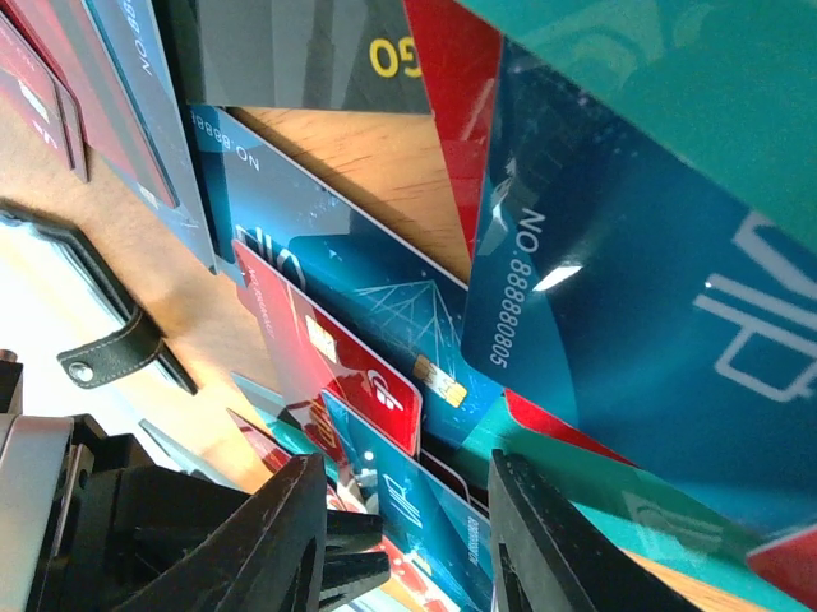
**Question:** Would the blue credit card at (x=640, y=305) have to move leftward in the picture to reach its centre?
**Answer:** yes

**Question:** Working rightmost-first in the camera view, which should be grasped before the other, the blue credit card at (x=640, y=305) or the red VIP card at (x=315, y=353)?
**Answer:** the blue credit card

